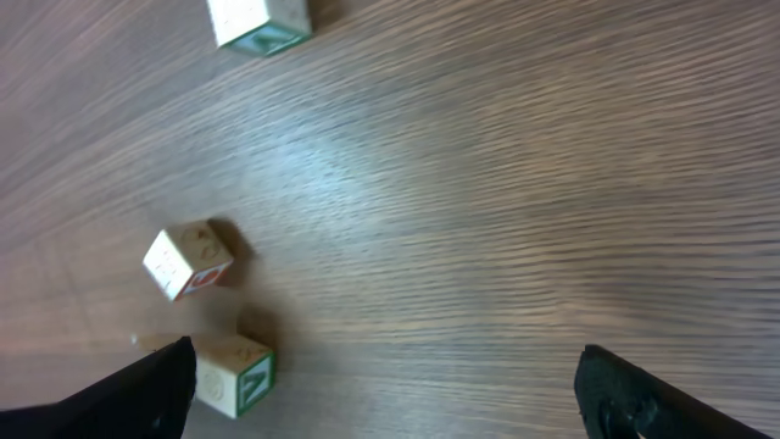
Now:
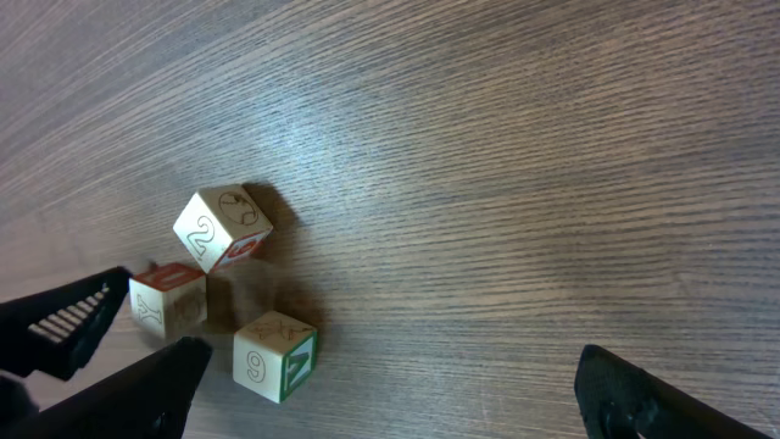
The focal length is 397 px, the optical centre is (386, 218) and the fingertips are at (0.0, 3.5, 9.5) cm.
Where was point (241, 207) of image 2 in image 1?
[203, 242]
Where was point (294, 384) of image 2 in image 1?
[251, 401]
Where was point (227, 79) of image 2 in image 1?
[192, 128]
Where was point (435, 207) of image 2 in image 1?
[364, 243]
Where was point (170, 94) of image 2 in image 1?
[146, 140]
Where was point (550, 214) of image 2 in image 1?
[455, 250]
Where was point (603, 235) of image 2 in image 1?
[498, 270]
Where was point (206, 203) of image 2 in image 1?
[170, 239]
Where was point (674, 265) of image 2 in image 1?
[557, 296]
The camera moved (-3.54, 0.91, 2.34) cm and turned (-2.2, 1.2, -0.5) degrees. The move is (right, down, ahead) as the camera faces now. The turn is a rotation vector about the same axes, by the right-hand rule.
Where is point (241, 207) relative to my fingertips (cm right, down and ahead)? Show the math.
In image 1: (203, 242)
Lens distortion: small
Without the rotation = (203, 242) rotated by (2.2, -1.2, 0.5) degrees = (193, 225)
Shift in x = 193 - 241 = -48 px
Pixels from centre = 193 - 386 = -193 px
Depth = (focal length * move right - pixels from centre * move ahead) / shift = (397 * (-3.54) - (-193) * 2.34) / (-48) = (-1405.38 - (-451.62)) / (-48) = -953.76 / (-48) = 19.9 cm
Right of the camera = (x - centre x) * depth / focal length = (241 - 386) * 19.9 / 397 = -7.3 cm
Down from the camera = (y - centre y) * depth / focal length = (207 - 218) * 19.9 / 397 = -0.6 cm
From the fingertips = (right, down, depth) - fingertips = (-7.3, -0.6, 19.9) - (0.0, 3.5, 9.5) = (-7.3, -4.1, 10.4) cm
If I closed now, would that point be between the fingertips? no
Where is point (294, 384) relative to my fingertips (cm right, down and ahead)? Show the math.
In image 1: (251, 401)
Lens distortion: small
Without the rotation = (251, 401) rotated by (2.2, -1.2, 0.5) degrees = (242, 383)
Shift in x = 242 - 294 = -52 px
Pixels from centre = 242 - 386 = -144 px
Depth = (focal length * move right - pixels from centre * move ahead) / shift = (397 * (-3.54) - (-144) * 2.34) / (-52) = (-1405.38 - (-336.96)) / (-52) = -1068.42 / (-52) = 20.5 cm
Right of the camera = (x - centre x) * depth / focal length = (294 - 386) * 20.5 / 397 = -4.8 cm
Down from the camera = (y - centre y) * depth / focal length = (384 - 218) * 20.5 / 397 = 8.6 cm
From the fingertips = (right, down, depth) - fingertips = (-4.8, 8.6, 20.5) - (0.0, 3.5, 9.5) = (-4.8, 5.1, 11.0) cm
If I closed now, would that point be between the fingertips? no
